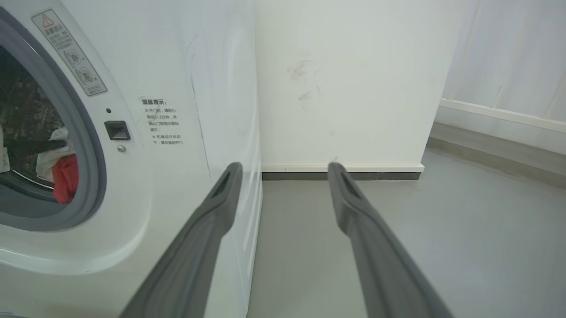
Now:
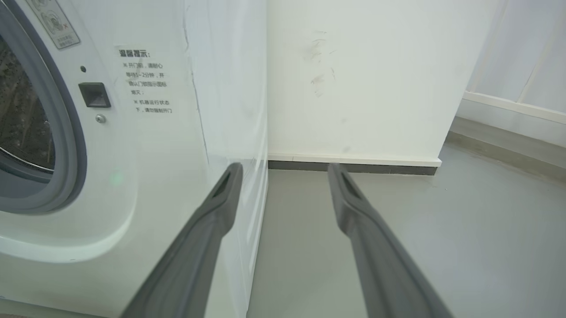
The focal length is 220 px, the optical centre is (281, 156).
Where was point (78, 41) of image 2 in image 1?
[106, 90]
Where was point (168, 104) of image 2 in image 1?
[180, 137]
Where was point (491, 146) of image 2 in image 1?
[470, 149]
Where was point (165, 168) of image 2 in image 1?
[175, 187]
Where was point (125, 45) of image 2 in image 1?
[147, 96]
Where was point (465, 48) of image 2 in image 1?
[437, 63]
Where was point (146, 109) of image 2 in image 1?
[161, 142]
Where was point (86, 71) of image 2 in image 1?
[111, 112]
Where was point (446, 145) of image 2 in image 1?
[429, 150]
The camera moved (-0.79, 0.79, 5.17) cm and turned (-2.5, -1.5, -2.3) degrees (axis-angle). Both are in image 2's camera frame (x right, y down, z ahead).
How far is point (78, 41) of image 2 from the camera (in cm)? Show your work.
Match in image 1: (106, 90)
Lens distortion: too large to triangulate
Depth by eye ≈ 16.5 cm
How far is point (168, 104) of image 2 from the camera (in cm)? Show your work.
Match in image 1: (180, 137)
Lens distortion: small
Without the rotation = (180, 137) rotated by (2.5, 1.5, 2.3) degrees = (187, 124)
Shift in y = 124 - 104 = 20 px
Pixels from centre = 124 - 156 = -32 px
Depth = (focal length × move down - pixels from centre × move ahead) / shift = (220 × 0.79 - (-32) × 5.17) / 20 = (173.8 - (-165.44)) / 20 = 339.24 / 20 = 17.0 cm
